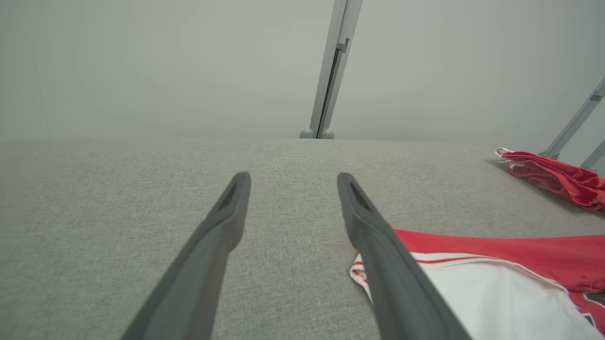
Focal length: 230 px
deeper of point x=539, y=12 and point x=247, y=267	point x=539, y=12
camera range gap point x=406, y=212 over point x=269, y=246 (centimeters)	6.1
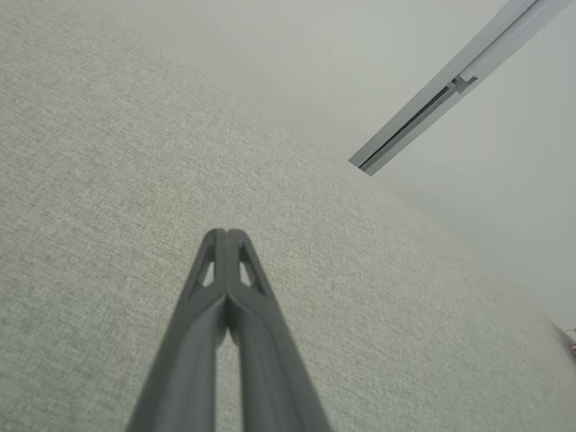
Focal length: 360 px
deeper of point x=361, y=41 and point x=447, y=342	point x=361, y=41
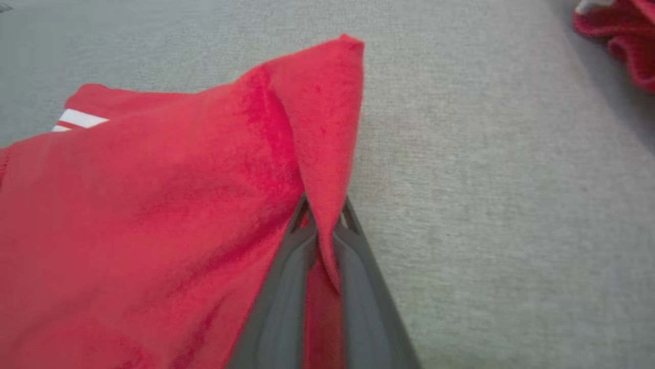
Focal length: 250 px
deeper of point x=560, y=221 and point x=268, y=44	point x=268, y=44
